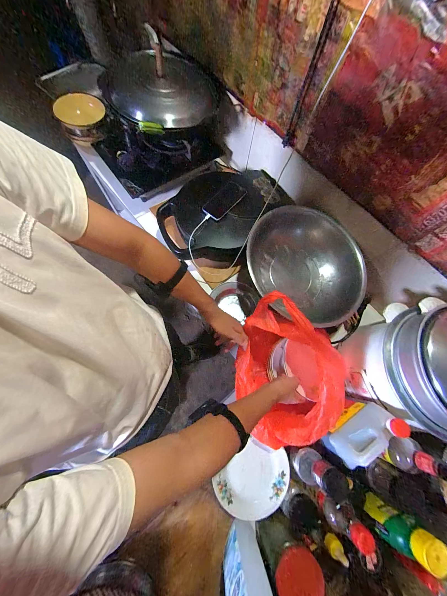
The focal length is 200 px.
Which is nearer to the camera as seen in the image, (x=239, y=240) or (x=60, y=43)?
(x=239, y=240)

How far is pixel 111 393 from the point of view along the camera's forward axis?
12.75 inches

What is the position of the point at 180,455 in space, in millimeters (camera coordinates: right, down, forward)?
(-64, 230, 295)

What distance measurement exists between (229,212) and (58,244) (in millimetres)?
539

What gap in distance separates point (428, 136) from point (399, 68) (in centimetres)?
14.2

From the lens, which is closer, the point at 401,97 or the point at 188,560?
the point at 401,97

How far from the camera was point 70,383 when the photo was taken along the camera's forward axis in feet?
0.87

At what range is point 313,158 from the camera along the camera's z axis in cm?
62.1

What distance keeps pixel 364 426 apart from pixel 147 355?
0.51 m

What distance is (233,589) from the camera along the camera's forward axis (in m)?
0.39

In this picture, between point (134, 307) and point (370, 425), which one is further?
point (370, 425)

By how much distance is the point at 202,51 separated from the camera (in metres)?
0.67

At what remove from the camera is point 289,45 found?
1.605ft

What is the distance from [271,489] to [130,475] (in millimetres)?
470

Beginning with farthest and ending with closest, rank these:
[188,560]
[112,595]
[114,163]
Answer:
[114,163] > [188,560] > [112,595]

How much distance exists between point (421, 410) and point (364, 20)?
791 millimetres

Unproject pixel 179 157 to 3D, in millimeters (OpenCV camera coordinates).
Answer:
(-175, -554, 791)

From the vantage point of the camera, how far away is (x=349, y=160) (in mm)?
557

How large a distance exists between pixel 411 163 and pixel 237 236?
44.8 cm

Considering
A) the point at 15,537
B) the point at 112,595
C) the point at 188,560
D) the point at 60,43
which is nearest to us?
the point at 15,537

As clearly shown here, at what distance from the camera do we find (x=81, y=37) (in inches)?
33.42

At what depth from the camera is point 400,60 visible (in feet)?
1.26

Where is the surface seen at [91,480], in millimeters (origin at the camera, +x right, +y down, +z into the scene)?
(-135, 186, 205)
